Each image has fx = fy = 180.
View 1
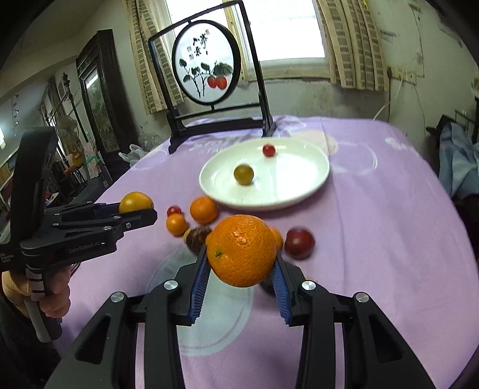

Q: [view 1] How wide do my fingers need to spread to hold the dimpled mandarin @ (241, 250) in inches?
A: About 1.7 inches.
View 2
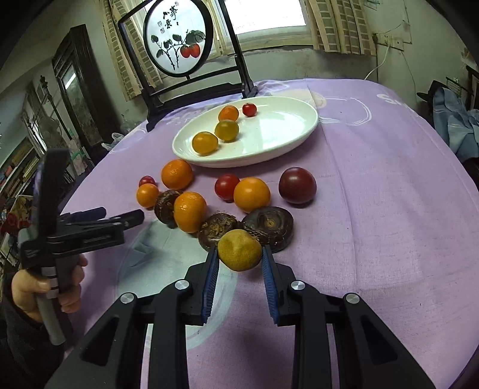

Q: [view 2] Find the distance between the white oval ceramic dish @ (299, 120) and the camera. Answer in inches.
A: About 11.6 inches.
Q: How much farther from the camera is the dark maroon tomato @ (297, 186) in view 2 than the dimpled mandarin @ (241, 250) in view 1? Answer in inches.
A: 2.9 inches.
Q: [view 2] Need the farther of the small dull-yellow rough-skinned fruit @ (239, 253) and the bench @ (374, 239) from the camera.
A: The bench.
